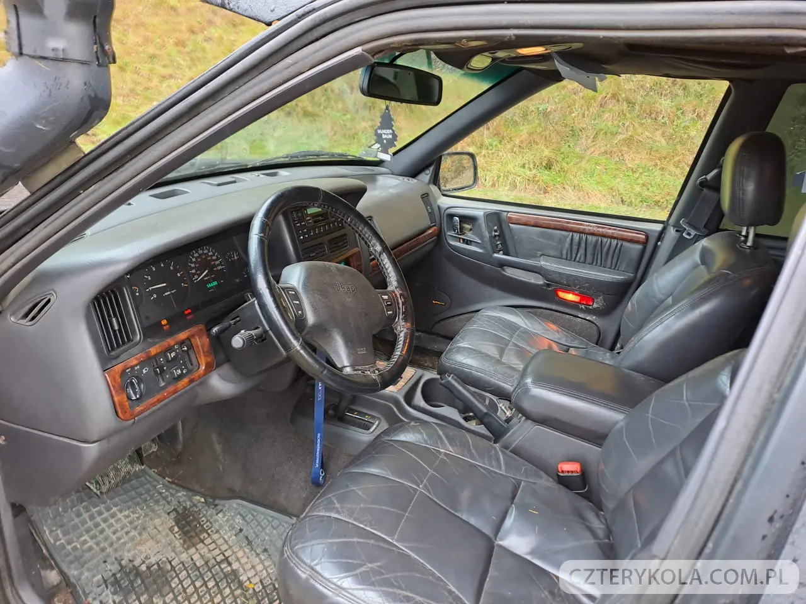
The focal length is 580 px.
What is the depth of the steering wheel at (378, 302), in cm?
104.9
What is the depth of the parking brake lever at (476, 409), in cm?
142.6
